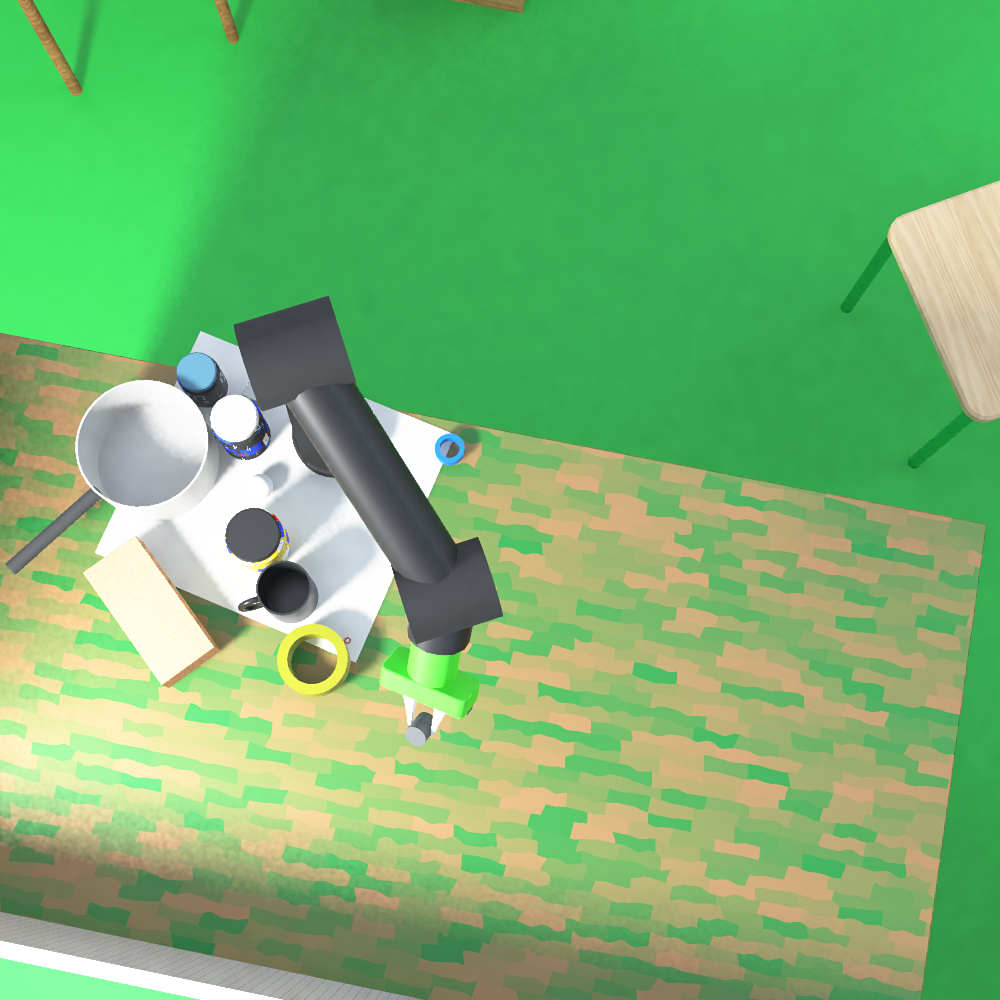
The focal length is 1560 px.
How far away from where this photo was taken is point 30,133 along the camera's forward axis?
3568 mm

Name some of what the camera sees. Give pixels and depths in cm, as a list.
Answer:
- pot [138,458]: 246.2 cm
- jar [201,379]: 239.0 cm

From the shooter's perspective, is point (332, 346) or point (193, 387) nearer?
point (332, 346)

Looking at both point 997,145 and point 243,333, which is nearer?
point 243,333

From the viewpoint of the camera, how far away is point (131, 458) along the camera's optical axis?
8.077ft

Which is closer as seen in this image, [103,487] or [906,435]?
[103,487]

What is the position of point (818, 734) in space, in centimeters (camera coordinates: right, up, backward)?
(48.7, -35.9, -238.5)

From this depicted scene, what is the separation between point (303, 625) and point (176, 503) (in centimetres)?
26.7

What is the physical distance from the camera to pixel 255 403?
2476 mm

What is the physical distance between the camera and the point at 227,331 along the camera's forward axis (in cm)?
347.5

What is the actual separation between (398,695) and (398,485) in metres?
0.682

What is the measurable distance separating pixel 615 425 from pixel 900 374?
0.645 meters

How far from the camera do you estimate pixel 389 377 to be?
345.5cm

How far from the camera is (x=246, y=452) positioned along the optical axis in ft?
7.918

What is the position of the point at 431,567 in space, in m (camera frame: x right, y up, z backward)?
(-0.080, -0.079, -1.828)

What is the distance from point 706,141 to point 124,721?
1.963 metres

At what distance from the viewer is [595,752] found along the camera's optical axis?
2.378 meters

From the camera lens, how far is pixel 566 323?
3.482 metres
